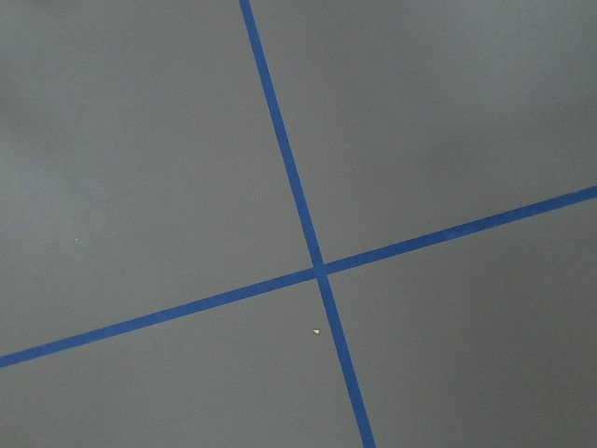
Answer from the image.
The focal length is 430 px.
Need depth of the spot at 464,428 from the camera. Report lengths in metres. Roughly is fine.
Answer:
0.36 m.
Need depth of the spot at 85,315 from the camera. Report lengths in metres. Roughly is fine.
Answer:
0.41 m.
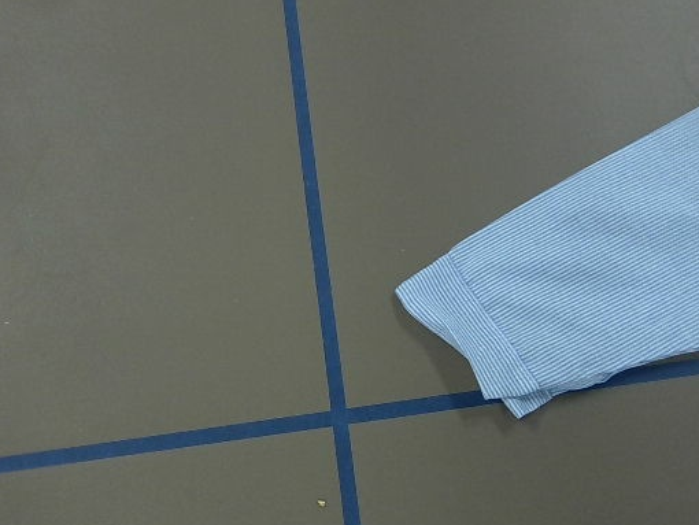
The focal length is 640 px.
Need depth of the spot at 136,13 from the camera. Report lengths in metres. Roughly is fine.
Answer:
0.51 m.
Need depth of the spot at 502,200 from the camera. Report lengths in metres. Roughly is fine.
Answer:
0.45 m.
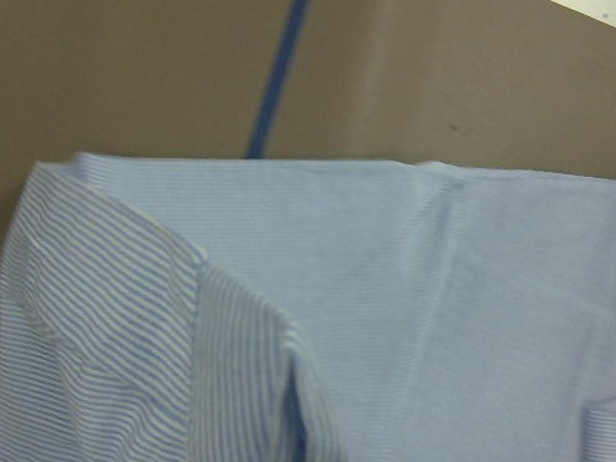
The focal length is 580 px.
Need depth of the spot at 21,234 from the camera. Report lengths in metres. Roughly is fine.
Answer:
0.26 m.
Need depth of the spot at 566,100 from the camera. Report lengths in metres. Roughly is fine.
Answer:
0.41 m.
